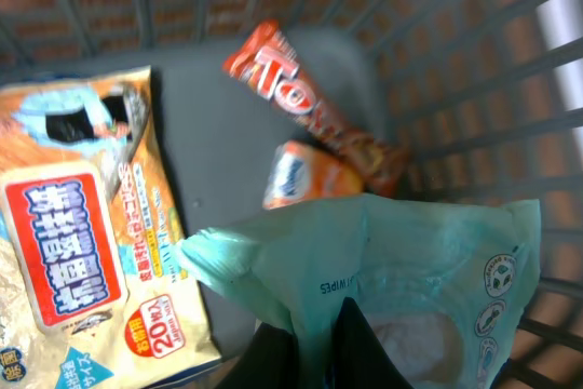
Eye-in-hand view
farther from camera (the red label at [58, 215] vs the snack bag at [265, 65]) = The snack bag.
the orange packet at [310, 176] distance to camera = 26.8 cm.
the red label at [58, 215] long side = 8.2 cm.
